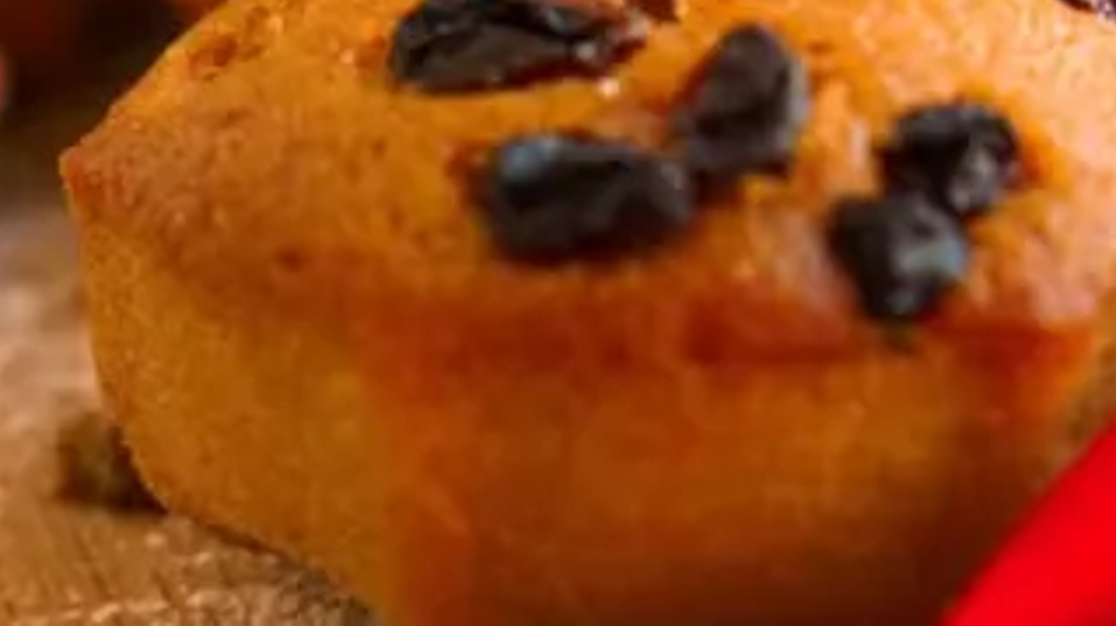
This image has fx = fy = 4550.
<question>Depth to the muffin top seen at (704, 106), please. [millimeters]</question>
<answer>That's 253 mm.</answer>
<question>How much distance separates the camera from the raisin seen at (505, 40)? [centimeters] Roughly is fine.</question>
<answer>Looks like 26 cm.</answer>
